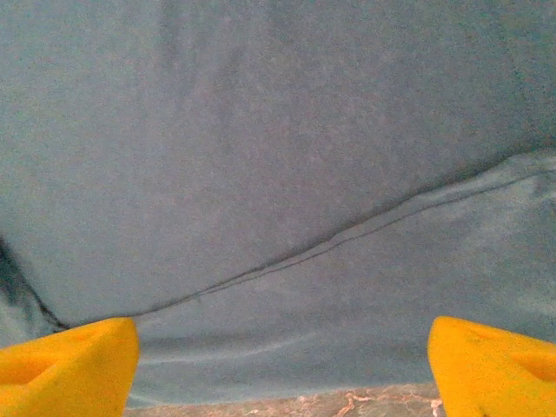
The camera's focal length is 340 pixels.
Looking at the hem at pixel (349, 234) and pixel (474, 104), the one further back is the hem at pixel (349, 234).
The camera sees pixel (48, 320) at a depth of 32.4 cm.
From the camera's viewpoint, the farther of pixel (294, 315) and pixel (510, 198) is pixel (294, 315).
